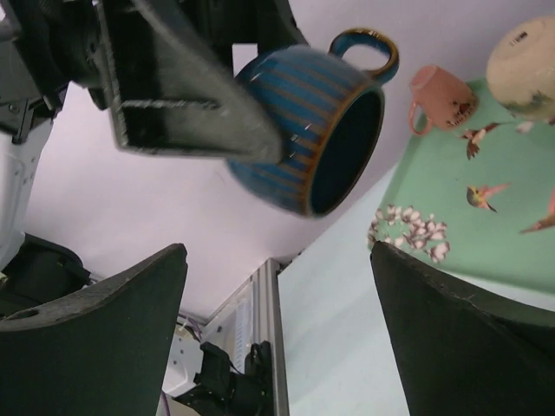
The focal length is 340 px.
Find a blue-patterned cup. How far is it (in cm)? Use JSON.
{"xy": [324, 103], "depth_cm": 14.3}
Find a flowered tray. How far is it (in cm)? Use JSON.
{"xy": [466, 205], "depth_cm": 42.2}
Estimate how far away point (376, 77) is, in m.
0.17
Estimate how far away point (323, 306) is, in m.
0.56
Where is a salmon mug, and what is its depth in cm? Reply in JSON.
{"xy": [447, 101], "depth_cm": 48.2}
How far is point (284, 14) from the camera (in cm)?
21.6
